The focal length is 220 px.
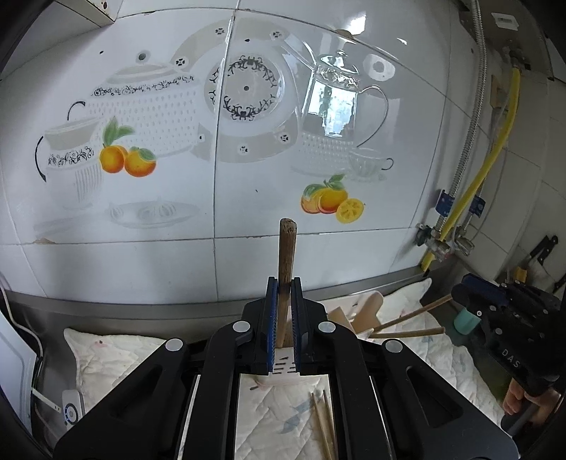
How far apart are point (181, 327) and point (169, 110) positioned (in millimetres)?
271

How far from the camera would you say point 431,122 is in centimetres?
25.4

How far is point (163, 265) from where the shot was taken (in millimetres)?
238

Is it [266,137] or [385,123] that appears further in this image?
[385,123]

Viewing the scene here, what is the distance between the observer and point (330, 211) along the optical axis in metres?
0.278

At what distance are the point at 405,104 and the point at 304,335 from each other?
0.986 ft

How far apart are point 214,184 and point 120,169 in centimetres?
10.4

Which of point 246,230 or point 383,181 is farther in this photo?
point 383,181

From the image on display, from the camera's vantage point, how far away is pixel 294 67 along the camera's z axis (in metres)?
0.172

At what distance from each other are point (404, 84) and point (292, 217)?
23.8 centimetres

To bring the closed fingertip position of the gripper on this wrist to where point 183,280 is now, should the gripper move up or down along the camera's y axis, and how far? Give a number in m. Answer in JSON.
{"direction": "down", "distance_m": 0.033}

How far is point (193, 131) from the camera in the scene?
17.7cm

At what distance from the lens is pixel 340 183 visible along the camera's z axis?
26.0cm

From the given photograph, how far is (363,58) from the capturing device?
18.1cm

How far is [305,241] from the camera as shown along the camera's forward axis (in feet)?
0.955

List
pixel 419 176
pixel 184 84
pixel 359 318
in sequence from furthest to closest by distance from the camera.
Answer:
pixel 359 318, pixel 419 176, pixel 184 84

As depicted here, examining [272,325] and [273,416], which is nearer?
[272,325]

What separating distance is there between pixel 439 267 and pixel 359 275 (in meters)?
0.270

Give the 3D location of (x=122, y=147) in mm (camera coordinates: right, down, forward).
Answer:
(-156, -79, 156)

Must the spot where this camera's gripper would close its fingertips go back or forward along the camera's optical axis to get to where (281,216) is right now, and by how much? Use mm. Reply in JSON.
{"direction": "forward", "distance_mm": 127}

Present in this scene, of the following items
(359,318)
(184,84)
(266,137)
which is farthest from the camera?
(359,318)

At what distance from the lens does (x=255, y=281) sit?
0.299 meters

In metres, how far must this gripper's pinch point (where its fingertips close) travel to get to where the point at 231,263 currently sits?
0.155

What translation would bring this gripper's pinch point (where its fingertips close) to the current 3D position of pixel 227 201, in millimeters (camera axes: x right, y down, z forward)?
(-60, -64, 96)

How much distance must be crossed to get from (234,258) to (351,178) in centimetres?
17.9

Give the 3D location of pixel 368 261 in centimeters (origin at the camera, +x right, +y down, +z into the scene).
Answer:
(14.8, 5.8, 36.4)

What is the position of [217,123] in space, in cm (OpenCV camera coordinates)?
(-6.4, -9.8, 18.1)
